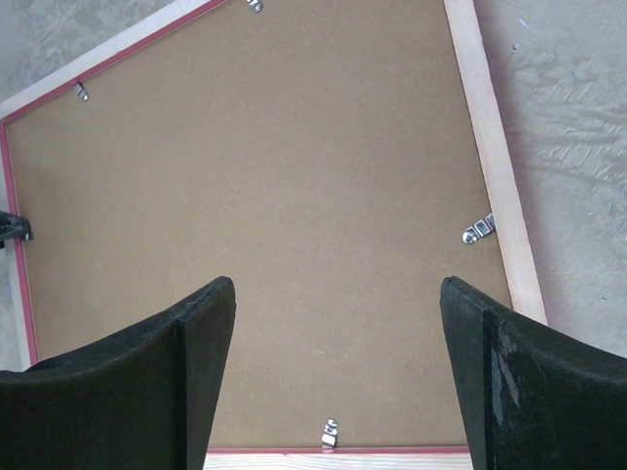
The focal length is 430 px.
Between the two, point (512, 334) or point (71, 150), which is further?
point (71, 150)

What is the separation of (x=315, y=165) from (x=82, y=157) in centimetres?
23.2

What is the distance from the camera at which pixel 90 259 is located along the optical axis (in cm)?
38.1

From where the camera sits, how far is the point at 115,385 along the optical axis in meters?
0.073

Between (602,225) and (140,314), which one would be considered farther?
(140,314)

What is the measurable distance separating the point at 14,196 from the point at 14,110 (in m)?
0.083

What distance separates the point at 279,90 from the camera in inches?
11.50

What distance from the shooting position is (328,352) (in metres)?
0.274

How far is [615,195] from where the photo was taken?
200mm

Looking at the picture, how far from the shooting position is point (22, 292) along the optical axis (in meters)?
0.421

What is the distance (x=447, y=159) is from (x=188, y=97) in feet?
0.663

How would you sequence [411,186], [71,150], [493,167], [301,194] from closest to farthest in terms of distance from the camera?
[493,167] → [411,186] → [301,194] → [71,150]

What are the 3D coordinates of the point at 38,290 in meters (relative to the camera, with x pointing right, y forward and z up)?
(-0.259, 0.416, -0.052)

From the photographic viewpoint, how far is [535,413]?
75 mm

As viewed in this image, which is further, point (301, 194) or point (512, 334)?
point (301, 194)

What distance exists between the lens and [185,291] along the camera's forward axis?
0.326 metres

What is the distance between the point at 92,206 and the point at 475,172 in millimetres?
318

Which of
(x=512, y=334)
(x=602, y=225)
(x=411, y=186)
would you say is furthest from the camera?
(x=411, y=186)

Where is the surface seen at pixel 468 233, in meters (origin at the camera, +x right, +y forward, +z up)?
(0.087, 0.233, 0.001)

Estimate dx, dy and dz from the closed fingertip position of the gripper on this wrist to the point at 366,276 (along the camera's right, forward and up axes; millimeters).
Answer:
(25, 113, -8)

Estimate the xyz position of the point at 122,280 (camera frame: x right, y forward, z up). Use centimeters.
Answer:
(-15.7, 36.1, -3.8)

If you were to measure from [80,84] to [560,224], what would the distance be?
0.396 metres

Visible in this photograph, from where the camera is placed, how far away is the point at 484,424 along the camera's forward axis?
102mm

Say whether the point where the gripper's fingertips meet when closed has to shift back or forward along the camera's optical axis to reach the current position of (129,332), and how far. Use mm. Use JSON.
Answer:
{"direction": "back", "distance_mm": 52}

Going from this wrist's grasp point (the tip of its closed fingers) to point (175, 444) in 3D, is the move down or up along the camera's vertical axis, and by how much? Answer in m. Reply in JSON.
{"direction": "down", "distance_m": 0.030}

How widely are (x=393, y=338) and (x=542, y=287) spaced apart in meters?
0.089

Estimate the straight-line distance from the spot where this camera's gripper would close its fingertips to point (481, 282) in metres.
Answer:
0.117
